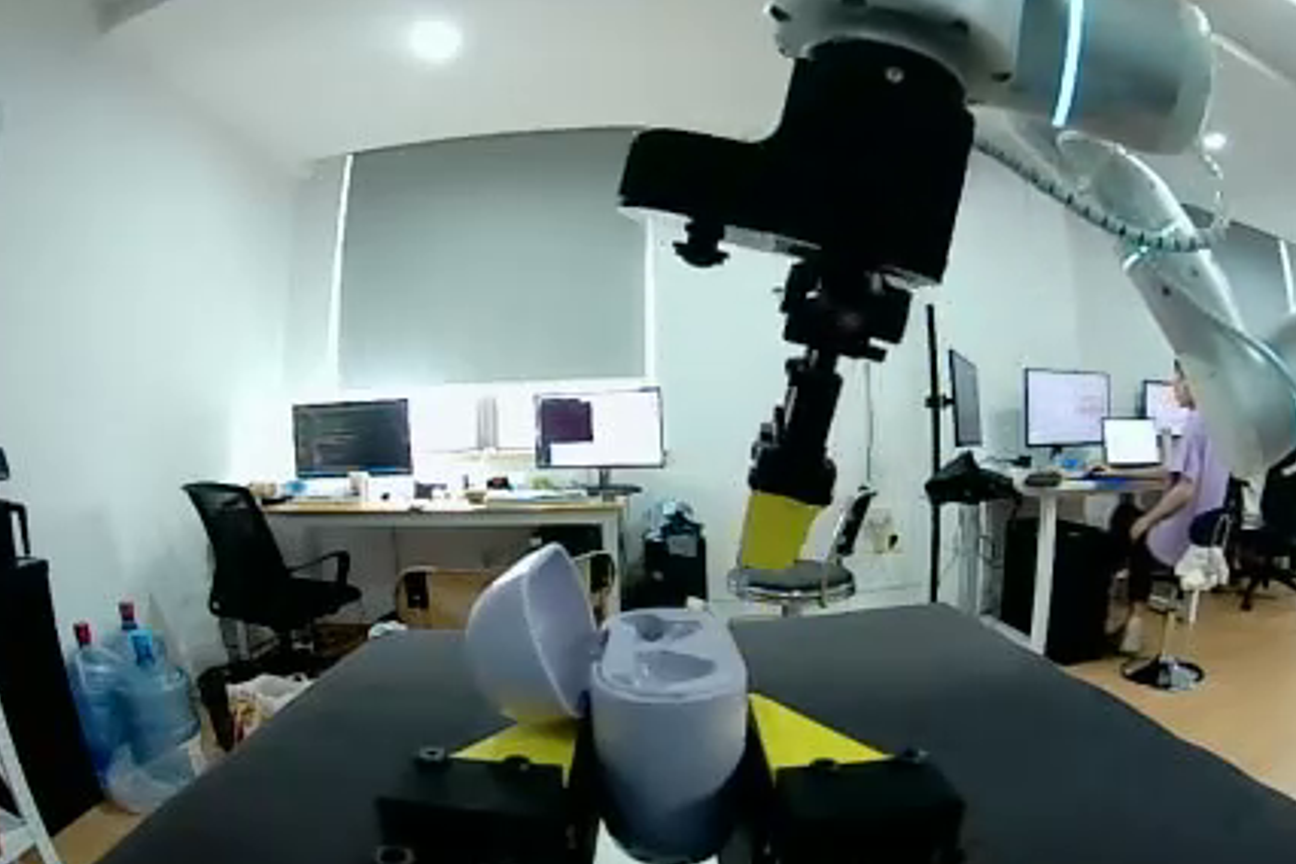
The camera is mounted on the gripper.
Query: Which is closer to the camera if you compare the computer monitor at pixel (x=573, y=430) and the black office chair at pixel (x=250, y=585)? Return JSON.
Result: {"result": "black office chair"}
